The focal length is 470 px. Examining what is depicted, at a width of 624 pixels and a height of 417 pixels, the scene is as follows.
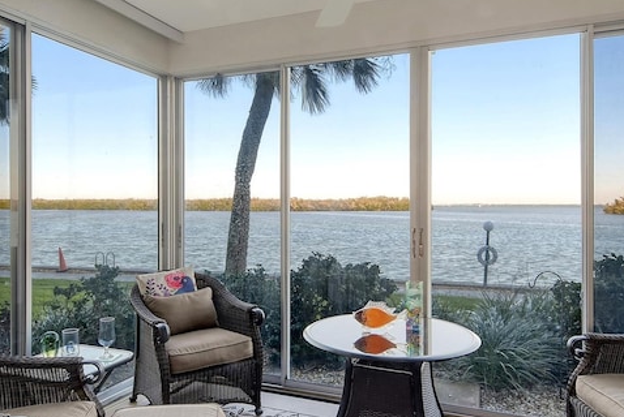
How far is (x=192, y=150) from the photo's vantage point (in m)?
3.97

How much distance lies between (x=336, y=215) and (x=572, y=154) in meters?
1.58

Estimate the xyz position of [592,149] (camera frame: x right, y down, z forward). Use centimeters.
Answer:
(168, -36, 286)

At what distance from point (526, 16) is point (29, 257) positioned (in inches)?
130

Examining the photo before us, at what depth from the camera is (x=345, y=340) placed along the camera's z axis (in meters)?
2.50

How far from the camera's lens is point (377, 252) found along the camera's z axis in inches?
134

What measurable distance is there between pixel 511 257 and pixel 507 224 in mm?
213

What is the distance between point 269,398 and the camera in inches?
133

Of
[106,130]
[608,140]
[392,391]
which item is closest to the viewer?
[392,391]

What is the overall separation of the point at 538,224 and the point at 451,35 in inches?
52.7

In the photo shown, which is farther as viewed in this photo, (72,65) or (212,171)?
(212,171)

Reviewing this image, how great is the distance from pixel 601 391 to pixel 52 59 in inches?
140

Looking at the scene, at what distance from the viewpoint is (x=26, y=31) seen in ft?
8.89

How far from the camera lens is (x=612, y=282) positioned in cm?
286

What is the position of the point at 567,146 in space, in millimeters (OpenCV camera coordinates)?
(1576, -384, 2947)

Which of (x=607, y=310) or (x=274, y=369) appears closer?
(x=607, y=310)

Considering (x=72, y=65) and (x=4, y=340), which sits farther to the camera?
(x=72, y=65)

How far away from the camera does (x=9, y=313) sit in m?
2.64

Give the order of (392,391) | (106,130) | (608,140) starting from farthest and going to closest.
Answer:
(106,130), (608,140), (392,391)

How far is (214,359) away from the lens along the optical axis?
288cm

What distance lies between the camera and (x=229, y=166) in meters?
3.84

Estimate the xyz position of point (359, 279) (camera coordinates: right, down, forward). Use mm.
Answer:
(345, 517, 3449)

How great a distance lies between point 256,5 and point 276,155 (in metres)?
1.09
